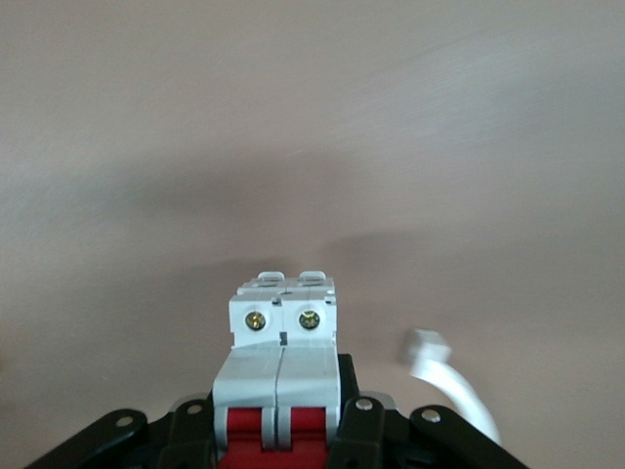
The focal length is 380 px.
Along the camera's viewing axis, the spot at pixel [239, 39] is 7.5 in out.
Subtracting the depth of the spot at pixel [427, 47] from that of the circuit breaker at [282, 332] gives -2.4 in.
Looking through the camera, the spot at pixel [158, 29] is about 7.4 in away.
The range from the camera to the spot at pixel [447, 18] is 7.4 in.
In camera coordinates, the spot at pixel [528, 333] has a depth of 8.9 in.
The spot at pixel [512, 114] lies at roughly 7.8 in from the camera.
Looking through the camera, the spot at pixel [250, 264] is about 8.5 in away.
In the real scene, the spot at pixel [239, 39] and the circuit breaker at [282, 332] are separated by 5.8 in, point to point.
